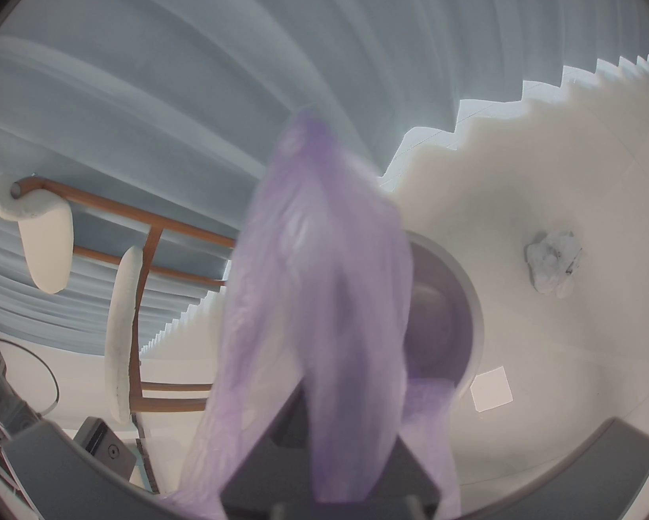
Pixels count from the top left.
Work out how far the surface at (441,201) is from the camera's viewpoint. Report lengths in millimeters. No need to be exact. In camera coordinates, the surface at (441,201) has a depth of 423 millimetres.
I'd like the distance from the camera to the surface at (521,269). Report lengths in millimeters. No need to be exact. Measured from the camera, the surface at (521,269) is 291 millimetres away.
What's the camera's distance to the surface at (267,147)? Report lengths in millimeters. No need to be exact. From where the picture was taken, the surface at (267,147) is about 393 millimetres away.
